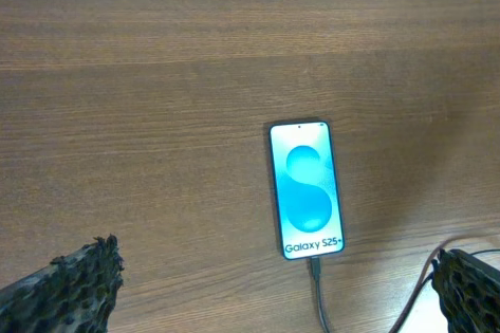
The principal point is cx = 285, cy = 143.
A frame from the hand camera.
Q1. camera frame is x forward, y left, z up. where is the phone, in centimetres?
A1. (41.1, -2.2, -2.4)

